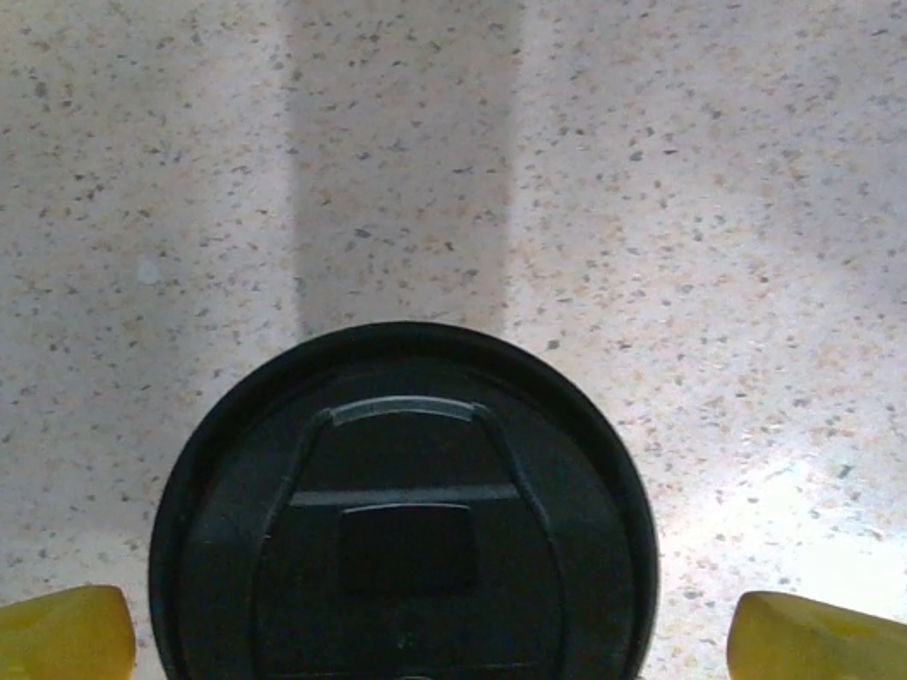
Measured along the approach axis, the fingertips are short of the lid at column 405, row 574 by 0.4 inches.
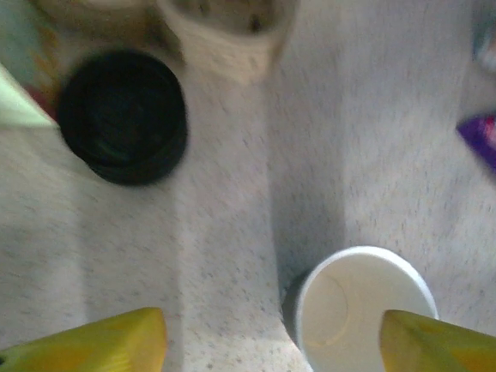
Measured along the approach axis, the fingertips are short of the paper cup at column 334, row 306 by 6.2 inches.
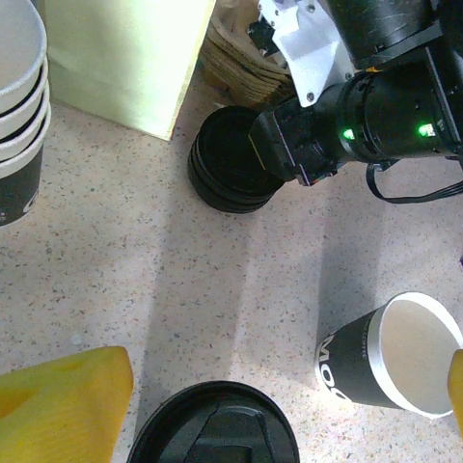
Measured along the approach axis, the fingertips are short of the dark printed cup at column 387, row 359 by 4.8 inches.
